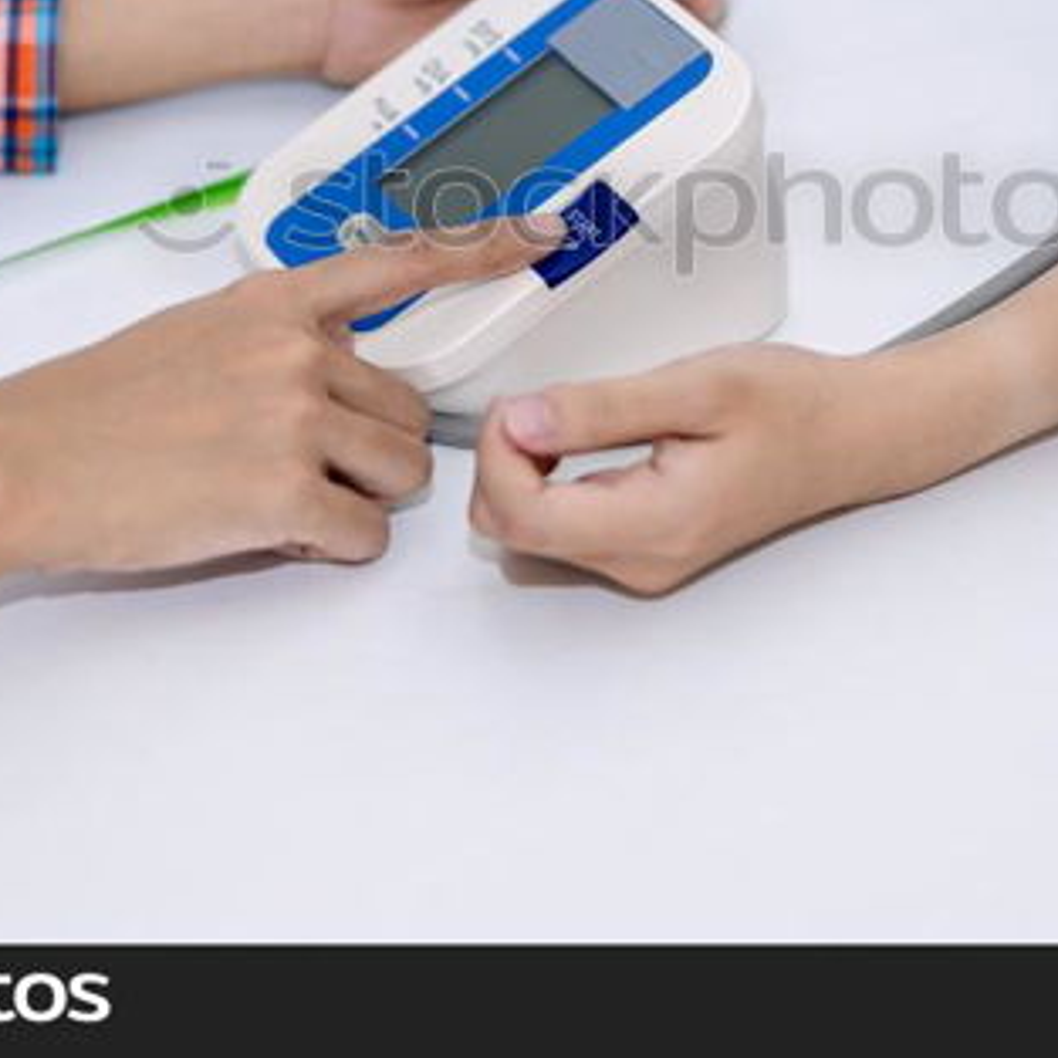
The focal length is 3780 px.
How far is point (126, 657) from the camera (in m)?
1.044
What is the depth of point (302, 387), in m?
1.049
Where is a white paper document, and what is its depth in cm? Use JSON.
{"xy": [109, 147], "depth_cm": 119.7}
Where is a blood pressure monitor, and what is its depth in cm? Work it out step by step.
Position in the image: (556, 147)
Endpoints: (238, 214), (758, 160)
Apparent span = √((758 - 238)² + (214 - 160)²) = 523 px
Actual span ≈ 15.2 cm
Depth = focal length · actual span / apparent span = 3780 · 15.2 / 523 = 109.9 cm
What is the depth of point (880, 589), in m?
1.055
